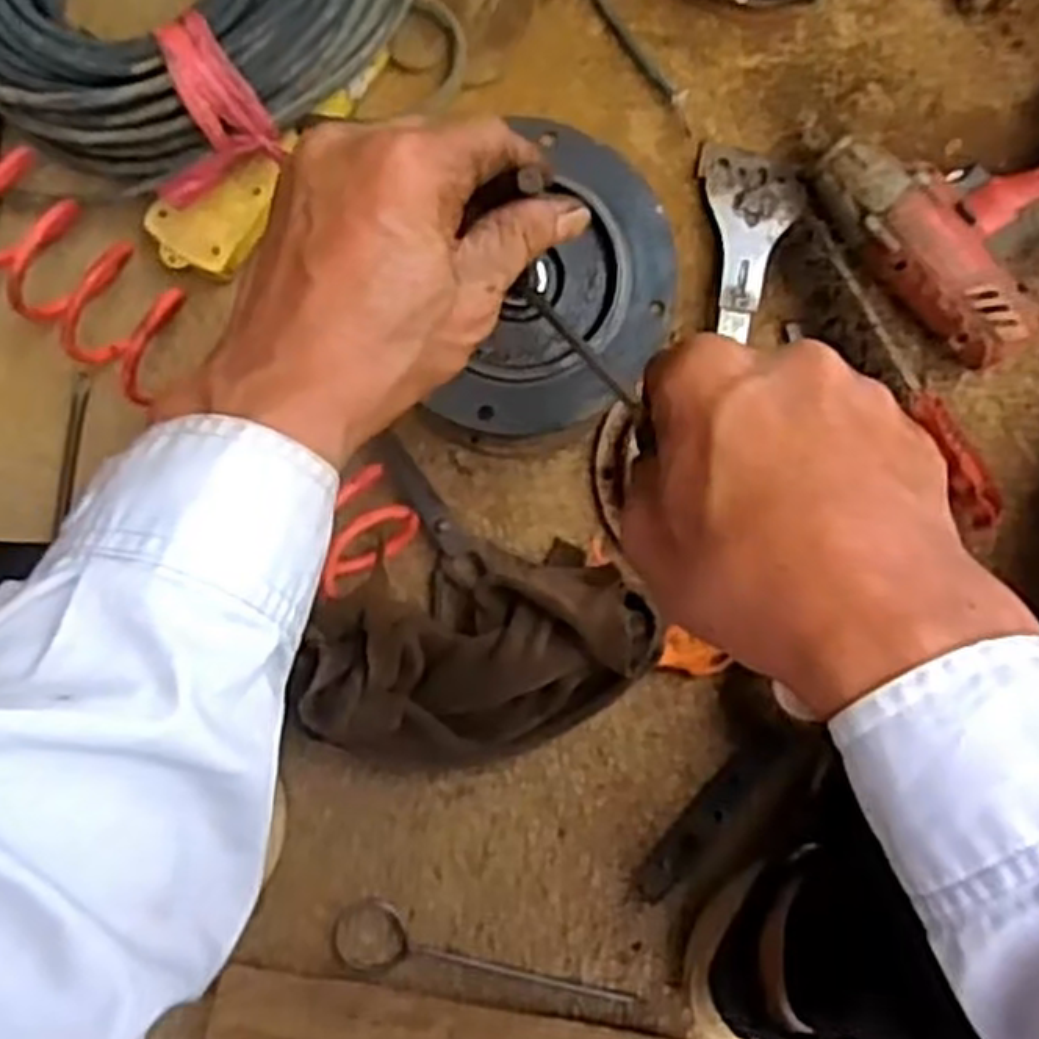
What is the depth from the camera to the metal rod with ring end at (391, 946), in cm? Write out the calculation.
Edge pixels: (333, 958), (641, 993)
True span parallel to the image plane ≈ 18.6 cm
Apparent span = √((641 - 333)² + (993 - 958)²) = 310 px
Focal length ≈ 1100 px
Distance from the camera = focal length × true span / apparent span = 1100 × 18.6 / 310 = 66.0 cm
